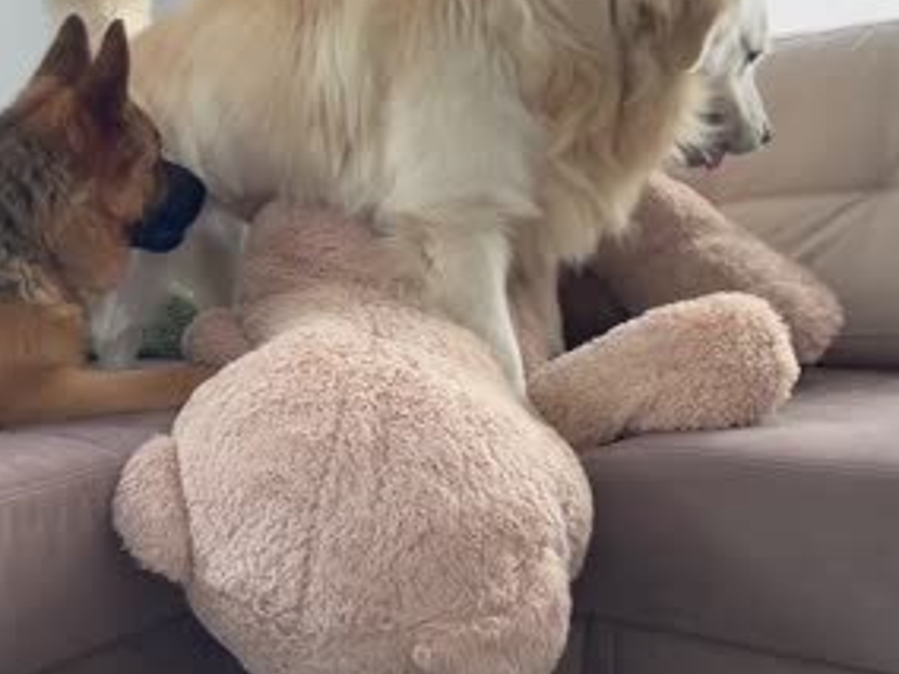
Q1. Could you estimate how far the golden retriever dog seen at (444, 90) is from the camera? Answer in a sentence.
A1. The golden retriever dog seen at (444, 90) sits about 2.53 m away.

